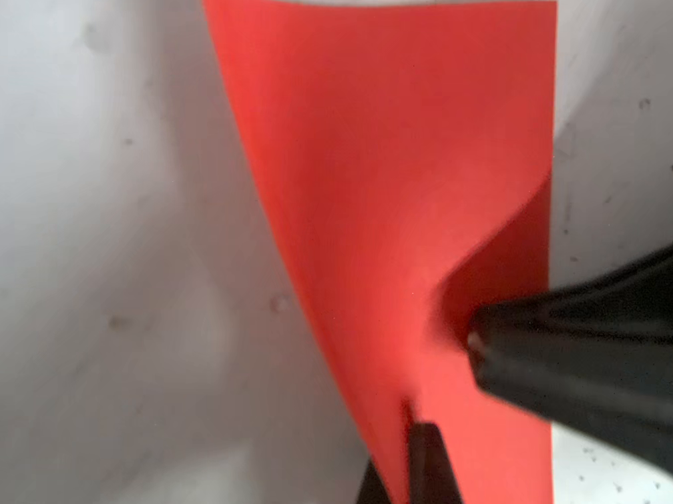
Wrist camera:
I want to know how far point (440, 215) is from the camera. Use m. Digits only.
0.083
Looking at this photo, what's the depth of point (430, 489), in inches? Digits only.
3.1
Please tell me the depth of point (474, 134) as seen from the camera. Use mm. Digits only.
79
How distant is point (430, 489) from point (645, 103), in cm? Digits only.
8.6
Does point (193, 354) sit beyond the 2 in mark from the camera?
Yes.
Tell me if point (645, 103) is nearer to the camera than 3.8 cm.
No.
